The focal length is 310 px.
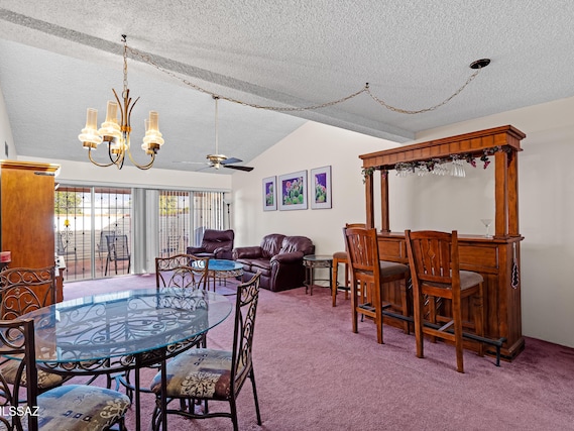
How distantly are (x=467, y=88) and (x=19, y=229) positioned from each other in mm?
4705

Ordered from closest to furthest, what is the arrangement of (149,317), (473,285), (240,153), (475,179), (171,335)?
1. (171,335)
2. (149,317)
3. (473,285)
4. (475,179)
5. (240,153)

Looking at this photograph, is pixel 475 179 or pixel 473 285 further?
pixel 475 179

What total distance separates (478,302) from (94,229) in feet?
22.2

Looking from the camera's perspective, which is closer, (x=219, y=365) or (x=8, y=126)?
(x=219, y=365)

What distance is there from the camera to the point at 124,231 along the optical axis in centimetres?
678

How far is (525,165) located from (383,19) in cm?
253

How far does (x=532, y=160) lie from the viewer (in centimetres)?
335

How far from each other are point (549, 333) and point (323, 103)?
3.21m

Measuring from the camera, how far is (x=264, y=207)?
23.2 ft

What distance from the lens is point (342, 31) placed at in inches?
78.7

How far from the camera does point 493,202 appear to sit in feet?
11.8

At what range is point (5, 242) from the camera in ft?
10.5

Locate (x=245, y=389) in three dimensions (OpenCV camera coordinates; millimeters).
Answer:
(-304, 1262, 2278)

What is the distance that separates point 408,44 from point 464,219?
2.43m

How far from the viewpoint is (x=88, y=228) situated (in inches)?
250

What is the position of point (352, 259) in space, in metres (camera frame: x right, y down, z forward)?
(0.68, 0.47, 3.33)

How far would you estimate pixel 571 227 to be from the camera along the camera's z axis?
3.10 m

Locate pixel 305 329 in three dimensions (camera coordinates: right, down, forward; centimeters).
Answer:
(19, 125, 347)

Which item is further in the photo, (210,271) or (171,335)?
(210,271)

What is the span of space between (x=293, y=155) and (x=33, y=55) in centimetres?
418

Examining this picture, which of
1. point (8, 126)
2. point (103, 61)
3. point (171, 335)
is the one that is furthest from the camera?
point (8, 126)

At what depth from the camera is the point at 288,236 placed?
20.3 feet
